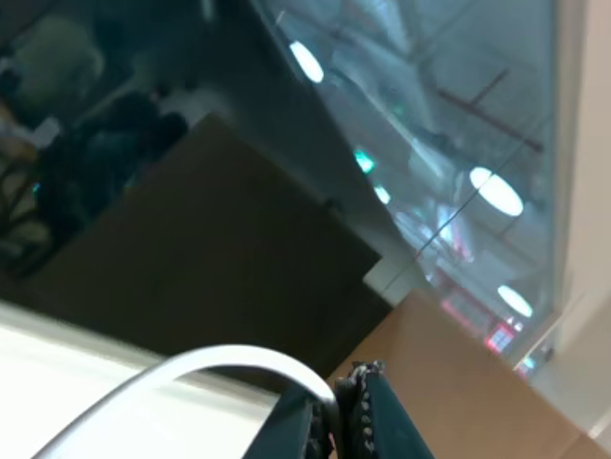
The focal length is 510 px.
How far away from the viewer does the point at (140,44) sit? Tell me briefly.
The depth of the point at (140,44) is 518 mm.
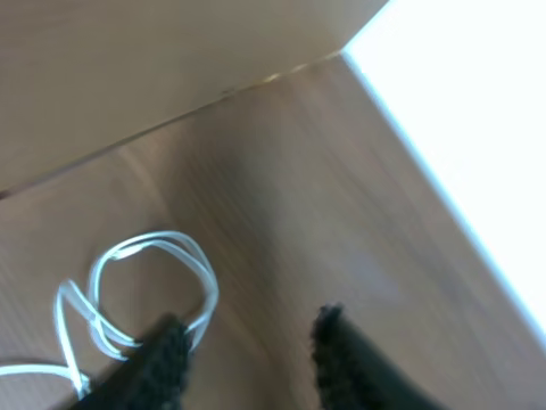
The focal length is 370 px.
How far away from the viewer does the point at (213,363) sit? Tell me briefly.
The depth of the point at (213,363) is 299 mm.
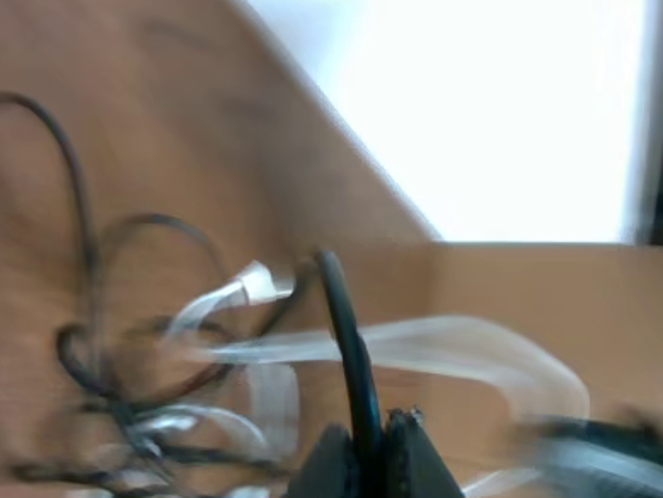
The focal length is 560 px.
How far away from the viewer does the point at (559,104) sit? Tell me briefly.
The depth of the point at (559,104) is 608 mm.
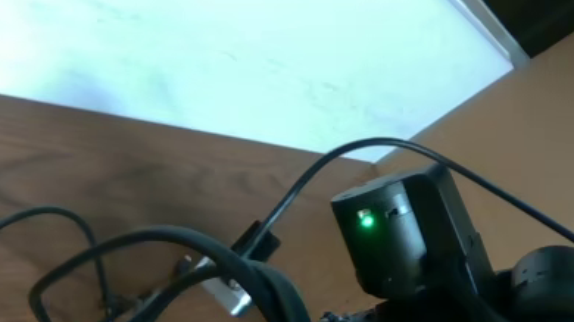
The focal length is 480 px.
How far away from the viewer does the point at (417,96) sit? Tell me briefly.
The depth of the point at (417,96) is 868 mm.
